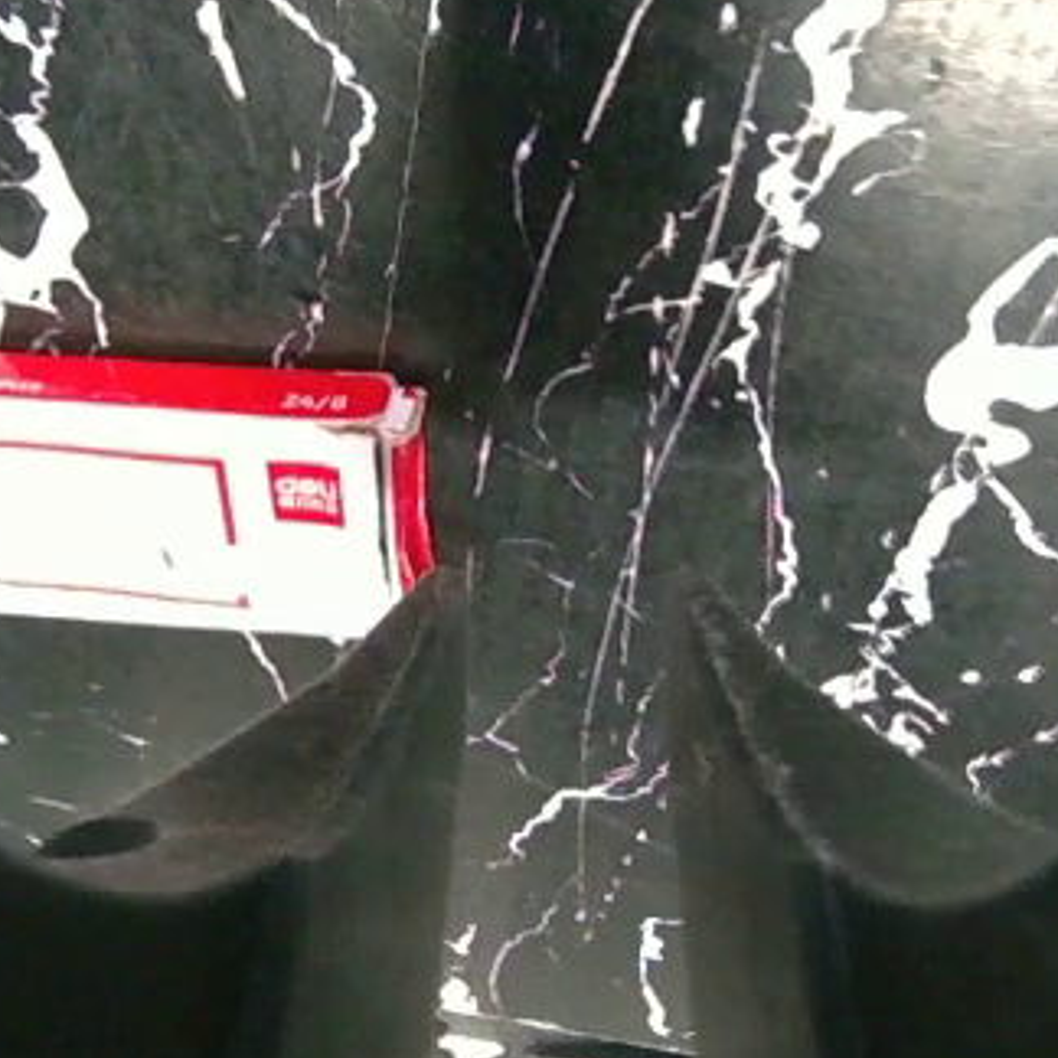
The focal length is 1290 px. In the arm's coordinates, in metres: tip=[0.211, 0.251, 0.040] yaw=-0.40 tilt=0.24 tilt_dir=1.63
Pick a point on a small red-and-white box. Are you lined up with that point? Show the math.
Small red-and-white box: at (99, 488)
Where the gripper would land: (588, 460)
Gap right in the image ≈ -0.063 m
Gap up in the image ≈ 0.000 m
Image right, in the arm's axes = (cos(yaw), sin(yaw)) = (cos(-0.40), sin(-0.40)) = (0.921, -0.389)
Image up, in the arm's axes = (-sin(yaw), cos(yaw)) = (0.389, 0.921)
Move = gap right × image right + gap up × image up = -0.063 × (0.921, -0.389) + 0.000 × (0.389, 0.921) = (-0.058, 0.025) m
Goal = tip + move = (0.211, 0.251) + (-0.058, 0.025) = (0.153, 0.276) m
Distance to move = √((-0.058)² + 0.025²) = 0.063 m
Lined up (within 0.02 m)? 0.063 ≥ 0.02, so no
